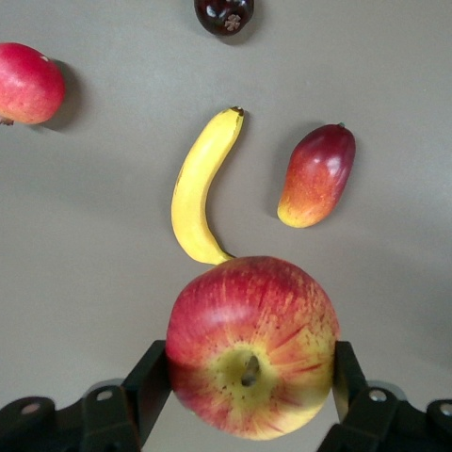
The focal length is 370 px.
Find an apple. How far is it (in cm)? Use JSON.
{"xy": [253, 331], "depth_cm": 12.8}
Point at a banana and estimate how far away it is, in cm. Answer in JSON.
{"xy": [211, 148], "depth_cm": 39.7}
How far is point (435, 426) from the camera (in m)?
0.100
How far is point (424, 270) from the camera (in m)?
0.456
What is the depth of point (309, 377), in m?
0.131
